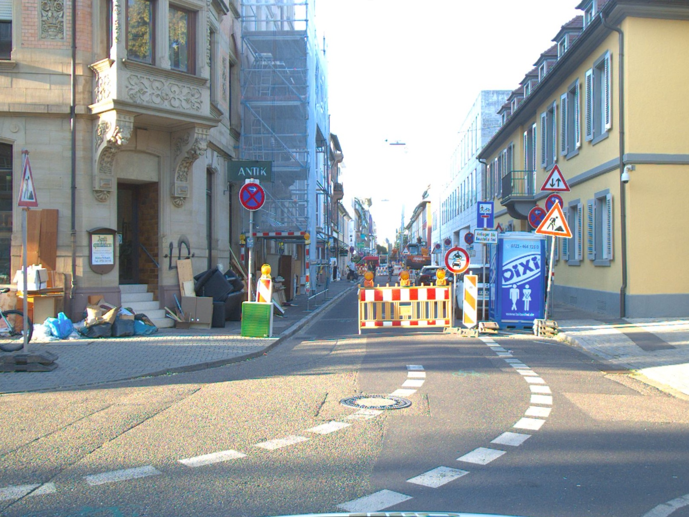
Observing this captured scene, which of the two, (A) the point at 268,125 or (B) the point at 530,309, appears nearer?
(B) the point at 530,309

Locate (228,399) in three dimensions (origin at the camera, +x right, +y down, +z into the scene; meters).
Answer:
(-1.31, 1.52, 7.96)

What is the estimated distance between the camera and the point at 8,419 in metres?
7.08

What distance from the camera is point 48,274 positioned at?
1453 centimetres

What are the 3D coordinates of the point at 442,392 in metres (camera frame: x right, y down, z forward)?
(1.17, 1.51, 8.20)

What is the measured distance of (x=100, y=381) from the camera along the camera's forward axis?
935 centimetres

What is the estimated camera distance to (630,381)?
369 inches

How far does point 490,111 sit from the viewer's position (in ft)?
150

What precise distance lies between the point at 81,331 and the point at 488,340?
835 cm

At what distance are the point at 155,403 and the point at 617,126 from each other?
15451 mm

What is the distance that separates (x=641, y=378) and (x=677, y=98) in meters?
11.0

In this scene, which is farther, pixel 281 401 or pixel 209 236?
pixel 209 236

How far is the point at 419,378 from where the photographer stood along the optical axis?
9.21m

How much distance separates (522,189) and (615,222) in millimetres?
13419

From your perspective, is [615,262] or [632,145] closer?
[632,145]

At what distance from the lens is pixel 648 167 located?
59.2ft

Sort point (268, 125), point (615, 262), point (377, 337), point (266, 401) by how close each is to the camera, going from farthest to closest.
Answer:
1. point (268, 125)
2. point (615, 262)
3. point (377, 337)
4. point (266, 401)

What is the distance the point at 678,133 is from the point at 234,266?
13.1m

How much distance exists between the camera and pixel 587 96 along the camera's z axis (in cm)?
2165

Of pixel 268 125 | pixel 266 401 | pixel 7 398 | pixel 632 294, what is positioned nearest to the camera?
pixel 266 401

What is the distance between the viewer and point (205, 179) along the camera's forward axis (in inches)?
715

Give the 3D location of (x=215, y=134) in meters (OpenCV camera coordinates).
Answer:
(-3.54, -3.27, 19.33)

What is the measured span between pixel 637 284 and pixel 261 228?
14741 mm
